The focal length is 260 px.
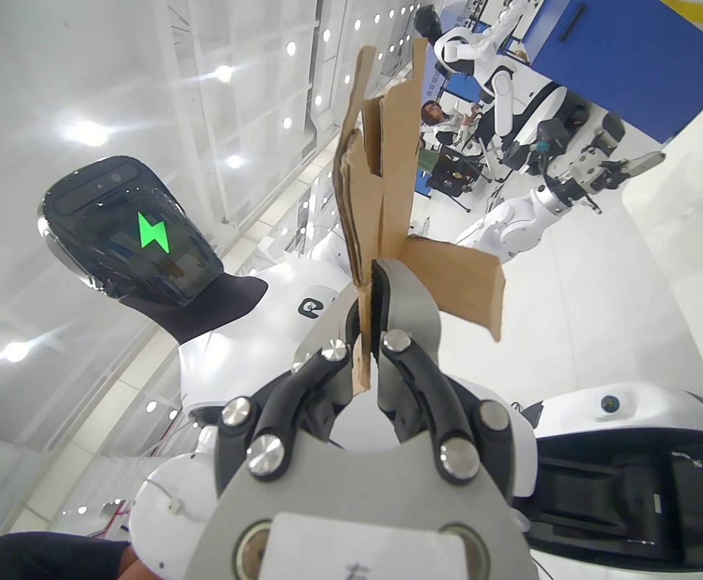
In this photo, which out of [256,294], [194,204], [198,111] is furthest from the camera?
[194,204]

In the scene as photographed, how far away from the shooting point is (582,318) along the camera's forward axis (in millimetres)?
1293

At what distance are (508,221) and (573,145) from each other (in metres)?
2.209

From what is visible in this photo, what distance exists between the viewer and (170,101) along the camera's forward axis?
3393mm

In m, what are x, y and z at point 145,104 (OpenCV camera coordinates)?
(-2.799, -2.259, 3.166)

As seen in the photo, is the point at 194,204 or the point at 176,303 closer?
the point at 176,303

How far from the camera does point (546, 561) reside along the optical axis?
0.617 meters

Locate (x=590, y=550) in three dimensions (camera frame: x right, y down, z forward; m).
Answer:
(0.545, 0.652, 0.558)

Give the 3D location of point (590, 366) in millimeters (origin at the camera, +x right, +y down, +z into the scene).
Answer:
(1025, 391, 1151)

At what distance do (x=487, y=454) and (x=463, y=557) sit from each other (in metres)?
0.024

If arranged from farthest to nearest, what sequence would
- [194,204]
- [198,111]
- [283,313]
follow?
[194,204] > [198,111] > [283,313]

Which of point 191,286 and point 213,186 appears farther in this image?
point 213,186

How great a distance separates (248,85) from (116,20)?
2.061 metres

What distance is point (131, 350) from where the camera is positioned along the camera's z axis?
471.0 cm

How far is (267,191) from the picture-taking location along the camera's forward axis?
234.72 inches

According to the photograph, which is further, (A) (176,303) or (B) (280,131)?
(B) (280,131)

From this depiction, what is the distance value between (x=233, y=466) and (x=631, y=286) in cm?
161.2

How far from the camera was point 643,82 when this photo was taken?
100.2 centimetres

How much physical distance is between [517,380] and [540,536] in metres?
1.020

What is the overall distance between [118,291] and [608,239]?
75.27 inches

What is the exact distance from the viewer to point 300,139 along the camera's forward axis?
6.101 meters

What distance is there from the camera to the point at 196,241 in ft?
1.282

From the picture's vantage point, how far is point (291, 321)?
0.348 metres
